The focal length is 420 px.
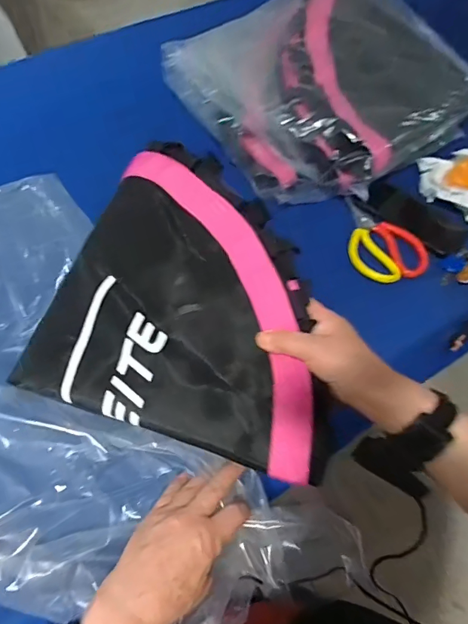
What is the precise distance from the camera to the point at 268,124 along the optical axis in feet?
2.415

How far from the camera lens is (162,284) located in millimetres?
502

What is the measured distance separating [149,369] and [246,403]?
0.113 meters

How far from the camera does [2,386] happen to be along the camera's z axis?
1.599 ft

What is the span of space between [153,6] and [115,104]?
143.8 cm

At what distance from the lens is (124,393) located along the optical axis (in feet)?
1.465

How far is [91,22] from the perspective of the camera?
2038 millimetres

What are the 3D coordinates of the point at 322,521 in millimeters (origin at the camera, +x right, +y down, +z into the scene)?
(92, 224, 443)

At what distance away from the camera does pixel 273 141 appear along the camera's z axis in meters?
0.748

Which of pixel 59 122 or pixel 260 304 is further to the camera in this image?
pixel 59 122

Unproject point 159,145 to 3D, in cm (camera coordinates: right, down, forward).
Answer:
(-10.0, -21.5, 57.2)

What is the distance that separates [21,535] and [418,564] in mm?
875

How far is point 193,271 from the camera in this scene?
1.637ft

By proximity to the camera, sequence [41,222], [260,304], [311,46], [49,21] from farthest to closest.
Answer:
[49,21]
[311,46]
[41,222]
[260,304]

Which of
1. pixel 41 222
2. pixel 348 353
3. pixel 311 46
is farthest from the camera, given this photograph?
pixel 311 46

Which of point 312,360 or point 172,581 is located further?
point 312,360

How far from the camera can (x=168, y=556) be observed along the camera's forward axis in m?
0.340

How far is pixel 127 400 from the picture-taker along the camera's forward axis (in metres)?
0.445

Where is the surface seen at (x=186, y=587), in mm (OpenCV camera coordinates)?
(-39, 230, 328)

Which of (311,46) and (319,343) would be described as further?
(311,46)

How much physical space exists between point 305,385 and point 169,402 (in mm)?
144

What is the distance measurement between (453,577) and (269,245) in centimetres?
108.4

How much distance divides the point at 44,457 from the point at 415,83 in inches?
32.71
